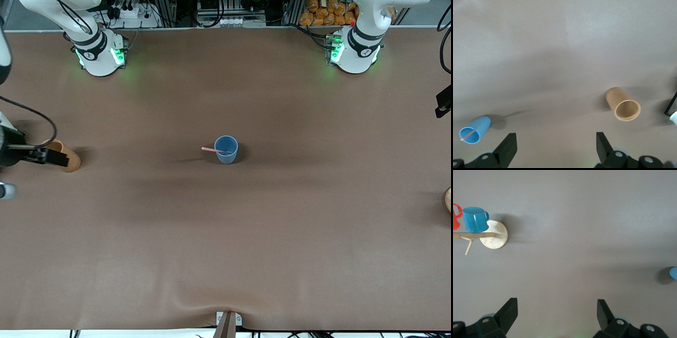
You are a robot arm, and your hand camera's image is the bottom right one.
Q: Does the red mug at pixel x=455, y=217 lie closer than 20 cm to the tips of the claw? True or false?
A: false
